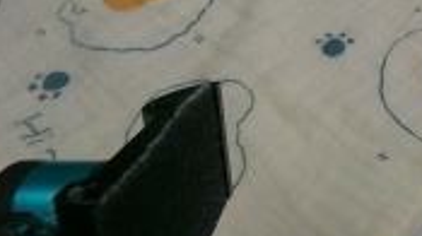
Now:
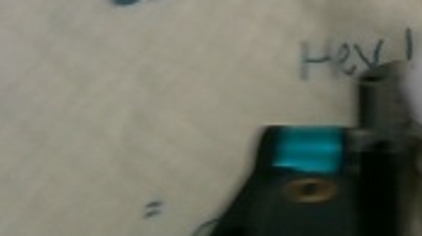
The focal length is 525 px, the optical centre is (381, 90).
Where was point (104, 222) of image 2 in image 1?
[396, 14]
